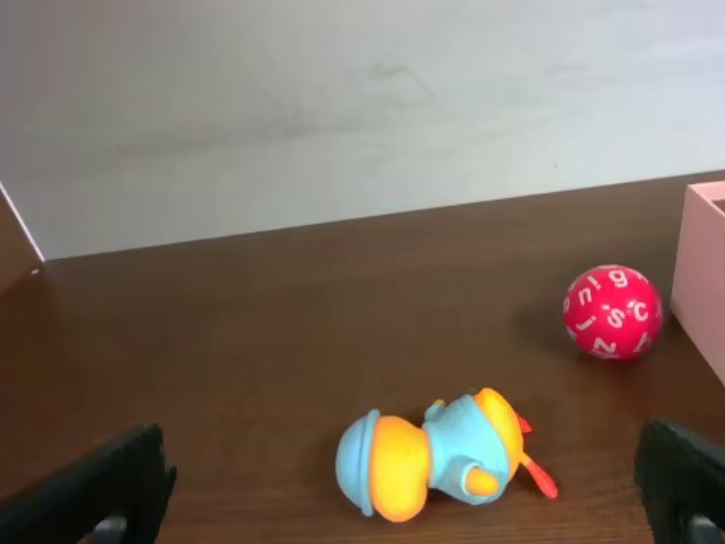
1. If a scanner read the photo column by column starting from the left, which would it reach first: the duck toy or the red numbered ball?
the duck toy
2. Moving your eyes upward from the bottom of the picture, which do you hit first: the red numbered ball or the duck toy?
the duck toy
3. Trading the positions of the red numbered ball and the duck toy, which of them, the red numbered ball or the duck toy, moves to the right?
the duck toy
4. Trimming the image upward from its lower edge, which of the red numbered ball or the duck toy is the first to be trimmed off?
the duck toy
